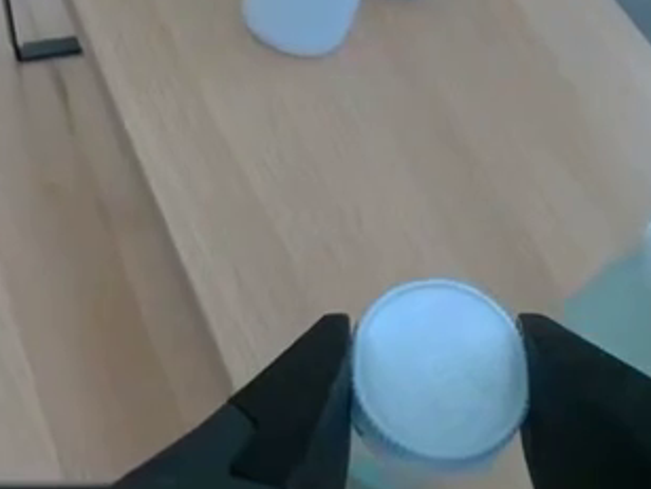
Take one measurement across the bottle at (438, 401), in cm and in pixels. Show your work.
Physical size ~ 2.9 cm
Edge pixels: (437, 478), (441, 281)
Size in the image = sqrt((441 - 437)**2 + (478 - 281)**2) = 197 px
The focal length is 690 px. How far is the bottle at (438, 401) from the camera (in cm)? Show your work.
Depth = focal length * physical size / size in the image = 690 * 2.9 / 197 = 10.2 cm
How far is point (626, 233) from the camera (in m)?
0.20
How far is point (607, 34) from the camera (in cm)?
25.2
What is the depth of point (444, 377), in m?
0.10
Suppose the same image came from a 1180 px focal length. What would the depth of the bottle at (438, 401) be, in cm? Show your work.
Depth = focal length * physical size / size in the image = 1180 * 2.9 / 197 = 17.4 cm
